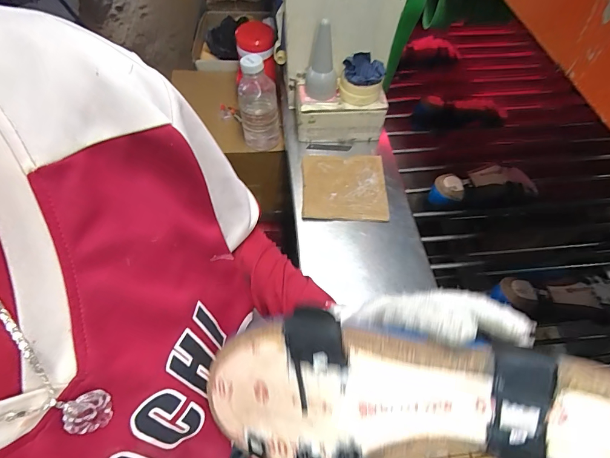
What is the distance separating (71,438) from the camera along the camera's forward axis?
0.555 ft

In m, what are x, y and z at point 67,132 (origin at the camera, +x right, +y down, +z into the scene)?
(-0.118, -0.048, 0.173)

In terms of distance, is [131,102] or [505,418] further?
[131,102]

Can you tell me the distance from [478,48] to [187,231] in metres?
1.18

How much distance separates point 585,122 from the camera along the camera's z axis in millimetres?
923

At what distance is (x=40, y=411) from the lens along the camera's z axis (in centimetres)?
15.5

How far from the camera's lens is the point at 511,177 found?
0.76 meters

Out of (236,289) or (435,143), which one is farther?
(435,143)

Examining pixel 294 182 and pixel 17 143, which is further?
pixel 294 182

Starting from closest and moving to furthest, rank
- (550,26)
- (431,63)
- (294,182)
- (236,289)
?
(236,289), (294,182), (550,26), (431,63)

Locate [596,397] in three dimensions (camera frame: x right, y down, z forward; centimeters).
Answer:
(14.1, 8.1, 16.8)

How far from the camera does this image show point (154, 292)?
0.21 m

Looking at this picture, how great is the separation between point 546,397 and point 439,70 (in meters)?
1.08

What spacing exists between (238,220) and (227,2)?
1135 mm

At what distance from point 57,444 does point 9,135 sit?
0.474 feet

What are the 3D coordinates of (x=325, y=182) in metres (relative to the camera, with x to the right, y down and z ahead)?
(0.044, -0.099, 0.734)

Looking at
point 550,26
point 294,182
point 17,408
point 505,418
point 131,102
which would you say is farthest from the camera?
point 550,26

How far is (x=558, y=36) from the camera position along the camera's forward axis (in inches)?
34.10

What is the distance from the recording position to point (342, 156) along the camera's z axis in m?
0.80

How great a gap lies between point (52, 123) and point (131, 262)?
81 mm

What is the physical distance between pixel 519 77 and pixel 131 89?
3.875ft

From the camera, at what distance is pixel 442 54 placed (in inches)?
40.67

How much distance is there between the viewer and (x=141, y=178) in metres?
0.21
